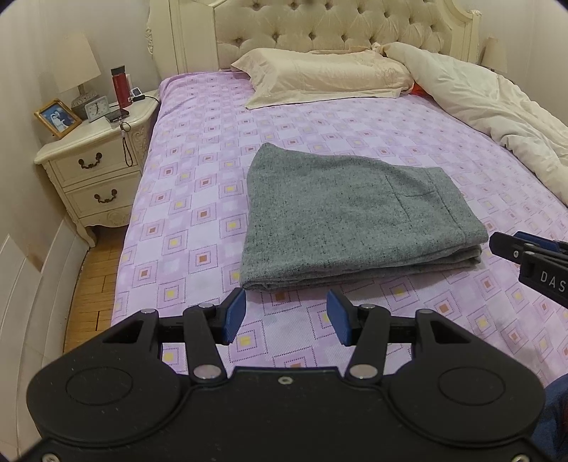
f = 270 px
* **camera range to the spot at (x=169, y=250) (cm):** 32
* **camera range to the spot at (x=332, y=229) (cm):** 27
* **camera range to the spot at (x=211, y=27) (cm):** 81
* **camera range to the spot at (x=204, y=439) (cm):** 4
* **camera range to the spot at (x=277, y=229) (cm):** 30
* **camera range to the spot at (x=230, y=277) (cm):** 29
